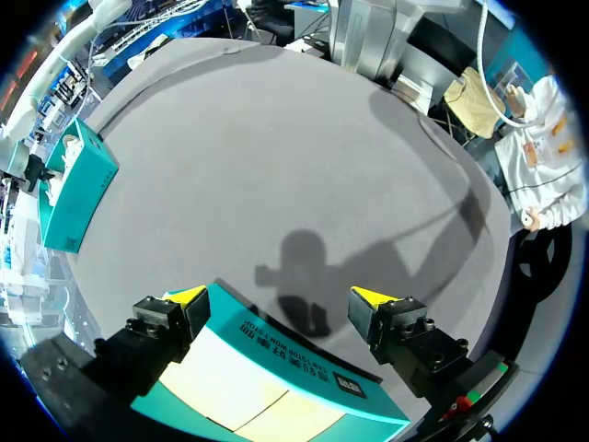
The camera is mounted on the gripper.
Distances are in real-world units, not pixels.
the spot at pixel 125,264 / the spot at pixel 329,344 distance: 0.435 m.
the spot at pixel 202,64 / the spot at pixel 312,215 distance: 0.608 m.
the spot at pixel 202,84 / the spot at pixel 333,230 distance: 0.521 m.
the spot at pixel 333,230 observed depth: 0.315 m.
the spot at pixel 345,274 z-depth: 0.299 m.
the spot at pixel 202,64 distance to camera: 0.439 m.
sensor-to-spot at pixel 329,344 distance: 0.272 m.
